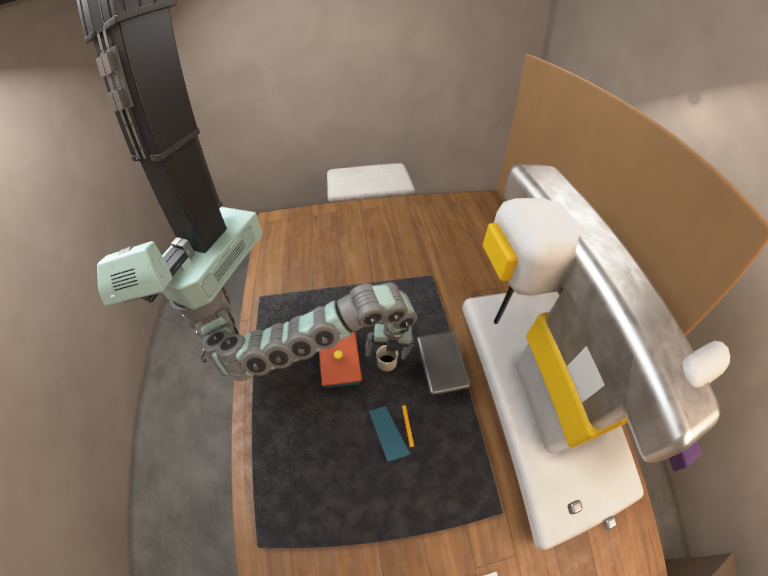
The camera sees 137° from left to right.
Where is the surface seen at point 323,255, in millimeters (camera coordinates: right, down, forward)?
(-276, -148, 1443)

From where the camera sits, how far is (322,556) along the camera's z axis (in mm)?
682

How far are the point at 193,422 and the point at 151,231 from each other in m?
1.527

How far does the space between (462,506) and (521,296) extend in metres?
0.772

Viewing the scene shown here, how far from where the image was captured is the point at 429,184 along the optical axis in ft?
9.824

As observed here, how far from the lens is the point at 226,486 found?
138.6 centimetres

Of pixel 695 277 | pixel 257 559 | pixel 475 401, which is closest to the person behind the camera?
pixel 695 277

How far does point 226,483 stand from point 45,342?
1.227 metres

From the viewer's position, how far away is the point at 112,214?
156.6 centimetres

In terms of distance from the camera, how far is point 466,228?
5.153 ft

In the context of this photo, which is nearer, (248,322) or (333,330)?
(333,330)

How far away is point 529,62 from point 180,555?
3124 mm

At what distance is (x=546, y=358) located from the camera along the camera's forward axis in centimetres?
75.8

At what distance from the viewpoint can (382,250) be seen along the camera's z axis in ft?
4.800

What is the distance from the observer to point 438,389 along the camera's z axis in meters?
0.955

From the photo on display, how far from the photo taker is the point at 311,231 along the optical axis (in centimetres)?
155.4

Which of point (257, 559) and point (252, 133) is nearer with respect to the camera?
point (257, 559)

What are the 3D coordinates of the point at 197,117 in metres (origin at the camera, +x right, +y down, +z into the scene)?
(-1.516, -1.386, 2.046)

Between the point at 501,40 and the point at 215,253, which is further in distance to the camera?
the point at 501,40

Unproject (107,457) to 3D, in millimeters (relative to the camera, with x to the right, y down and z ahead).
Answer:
(-1593, 977, 1173)

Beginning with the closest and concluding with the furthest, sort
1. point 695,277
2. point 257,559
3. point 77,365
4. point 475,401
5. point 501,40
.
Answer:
1. point 695,277
2. point 257,559
3. point 475,401
4. point 77,365
5. point 501,40

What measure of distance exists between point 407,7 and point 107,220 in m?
2.540

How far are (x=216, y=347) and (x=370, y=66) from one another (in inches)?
89.30
